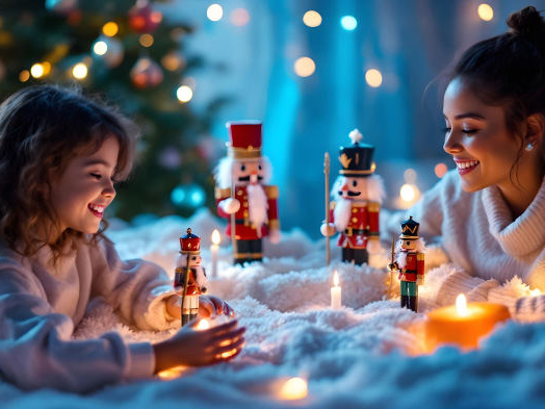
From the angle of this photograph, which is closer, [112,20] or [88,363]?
[88,363]

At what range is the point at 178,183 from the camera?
2.96 meters

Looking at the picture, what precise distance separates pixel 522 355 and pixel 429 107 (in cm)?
176

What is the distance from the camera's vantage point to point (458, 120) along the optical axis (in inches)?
66.0

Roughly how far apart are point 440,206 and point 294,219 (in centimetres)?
97

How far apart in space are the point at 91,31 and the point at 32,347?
6.26ft

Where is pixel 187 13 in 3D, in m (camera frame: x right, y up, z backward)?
(-0.37, 0.84, -2.99)

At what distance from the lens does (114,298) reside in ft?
5.46

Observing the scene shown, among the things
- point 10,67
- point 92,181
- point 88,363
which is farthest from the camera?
point 10,67

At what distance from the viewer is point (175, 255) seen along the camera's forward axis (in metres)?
2.21

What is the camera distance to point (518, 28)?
170 centimetres

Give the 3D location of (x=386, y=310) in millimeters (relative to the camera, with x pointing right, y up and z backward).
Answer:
(270, -252, -1615)

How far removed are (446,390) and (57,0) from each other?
2.09 meters

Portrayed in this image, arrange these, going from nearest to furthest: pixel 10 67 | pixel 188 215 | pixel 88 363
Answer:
pixel 88 363 < pixel 10 67 < pixel 188 215

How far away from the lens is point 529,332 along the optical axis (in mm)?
1174

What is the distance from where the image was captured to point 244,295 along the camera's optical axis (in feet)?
6.21

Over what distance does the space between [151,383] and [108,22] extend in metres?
1.97

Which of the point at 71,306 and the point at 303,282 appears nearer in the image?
the point at 71,306

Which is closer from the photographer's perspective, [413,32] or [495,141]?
[495,141]

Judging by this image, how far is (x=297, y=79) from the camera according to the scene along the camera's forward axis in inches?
113

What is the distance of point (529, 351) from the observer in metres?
1.09

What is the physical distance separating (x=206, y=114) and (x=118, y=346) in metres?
1.89

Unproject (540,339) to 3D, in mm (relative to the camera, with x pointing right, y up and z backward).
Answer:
(450, -227, -1145)
